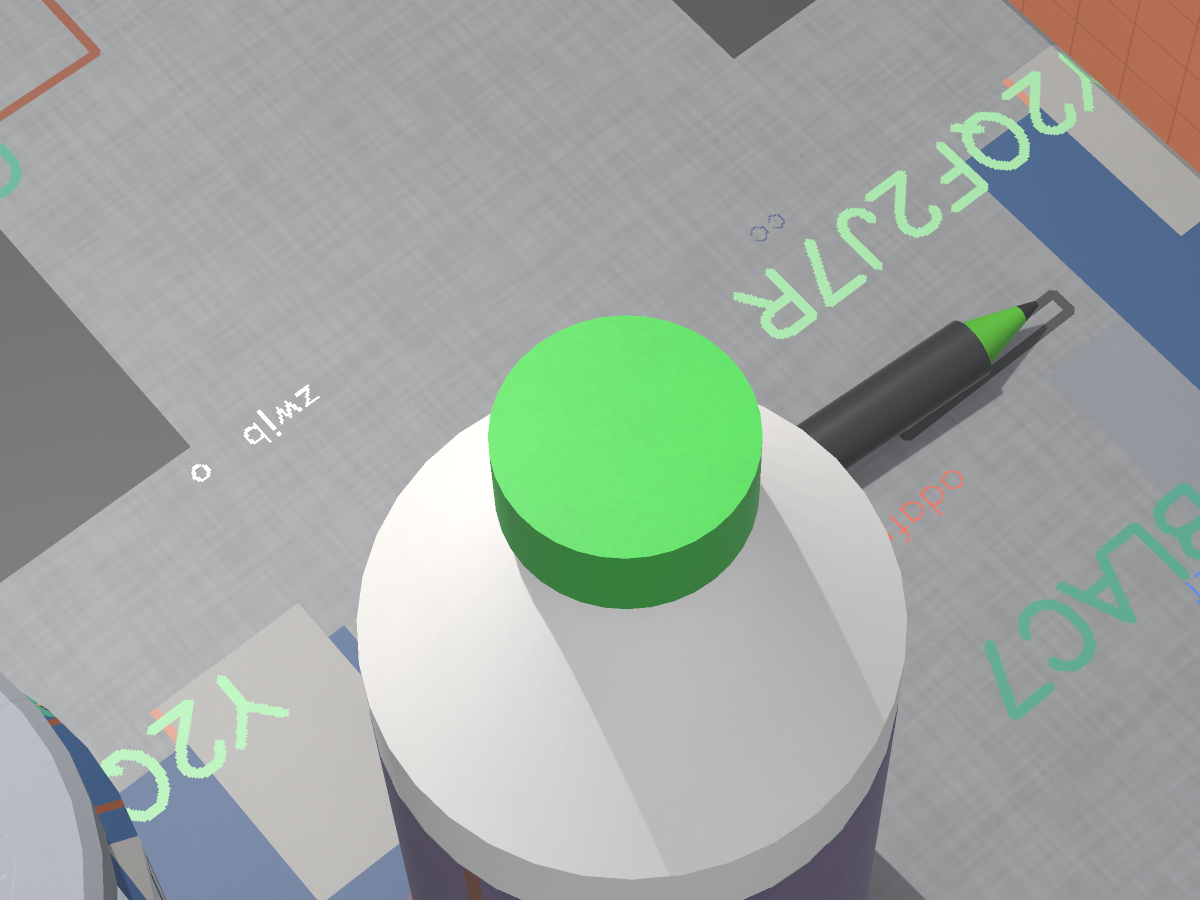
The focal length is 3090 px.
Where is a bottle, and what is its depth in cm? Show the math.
Position in the image: (633, 640)
Edge pixels: (358, 607), (905, 607)
Size in pixels = 905 - 358 = 547 px
True size ≈ 6.7 cm
Distance from the camera = focal length * true size / size in pixels = 3090 * 6.7 / 547 = 37.8 cm
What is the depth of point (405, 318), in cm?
52.7
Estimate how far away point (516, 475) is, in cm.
33.5
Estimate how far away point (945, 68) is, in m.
0.549
